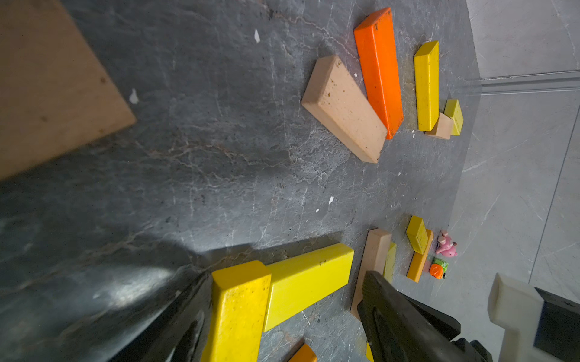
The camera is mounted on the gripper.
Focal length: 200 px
Side offset from my fingertips to the orange block at (375,32)? No need to be exact. Use a full sentence.
The off-center distance of the orange block at (375,32) from the gripper centerline is 6 cm to the right.
In the wrist-mounted camera's picture, how far above or below the tool's aim does the orange block at (375,32) appear? No need to be exact. Use a full sentence.
In the wrist camera image, the vertical offset of the orange block at (375,32) from the gripper's pointing line is 11 cm up.
Is the long yellow block at (427,53) on the gripper's right or left side? Use a full sentence.
With respect to the fingers, the long yellow block at (427,53) is located on the right.
